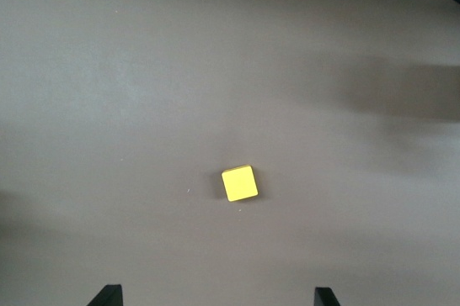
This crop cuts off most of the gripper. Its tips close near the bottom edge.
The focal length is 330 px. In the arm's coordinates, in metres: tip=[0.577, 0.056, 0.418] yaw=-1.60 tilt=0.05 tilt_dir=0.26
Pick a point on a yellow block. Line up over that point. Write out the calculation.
Yellow block: pixel (239, 183)
Going straight down, the gripper lands at: (237, 198)
Gap right in the image ~ 0.003 m
Gap up in the image ~ 0.024 m
Image right, in the arm's axes = (cos(yaw), sin(yaw)) = (cos(-1.60), sin(-1.60)) = (-0.029, -1.000)
Image up, in the arm's axes = (-sin(yaw), cos(yaw)) = (1.000, -0.029)
Move = gap right * image right + gap up * image up = 0.003 * (-0.029, -1.000) + 0.024 * (1.000, -0.029) = (0.024, -0.004) m
New position = tip + move = (0.577, 0.056) + (0.024, -0.004) = (0.601, 0.052) m
Length of the move = sqrt(0.024**2 + (-0.004)**2) = 0.024 m
Lined up before moving (within 0.02 m)? 0.024 >= 0.02, so no
